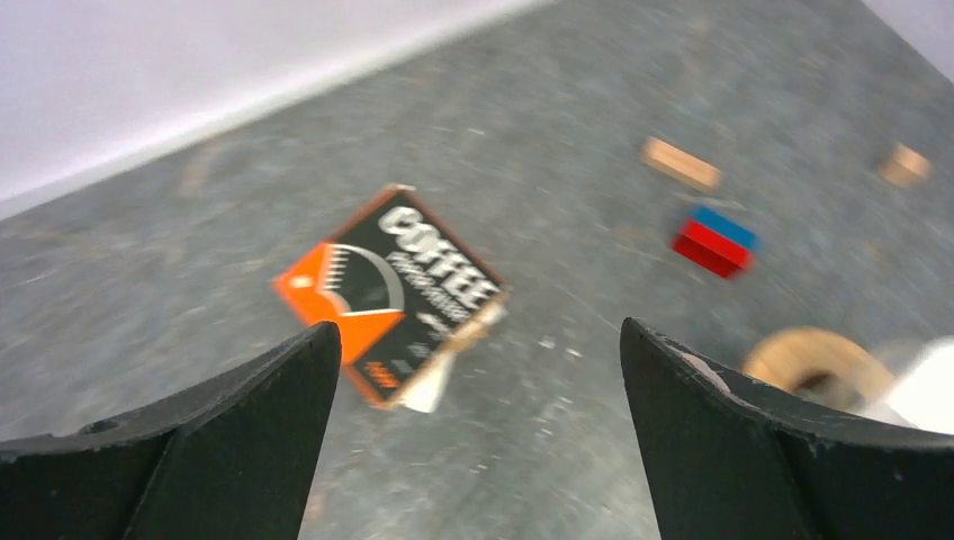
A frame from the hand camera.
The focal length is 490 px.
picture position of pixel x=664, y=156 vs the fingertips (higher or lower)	Higher.
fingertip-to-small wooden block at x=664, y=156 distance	41.7 cm.
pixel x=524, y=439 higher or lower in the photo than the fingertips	Lower.
